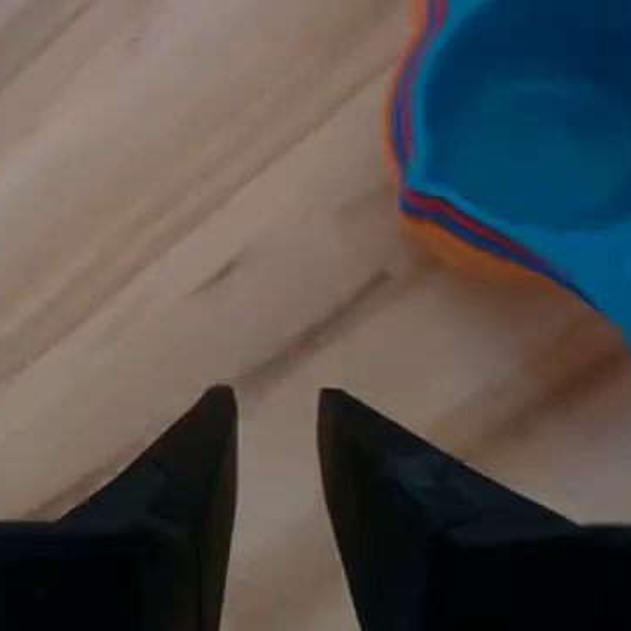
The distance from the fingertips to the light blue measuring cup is 13 cm.
